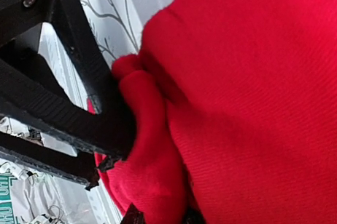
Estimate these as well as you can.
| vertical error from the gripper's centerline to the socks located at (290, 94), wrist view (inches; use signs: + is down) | -2.5 |
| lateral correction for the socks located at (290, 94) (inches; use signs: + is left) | -1.1 |
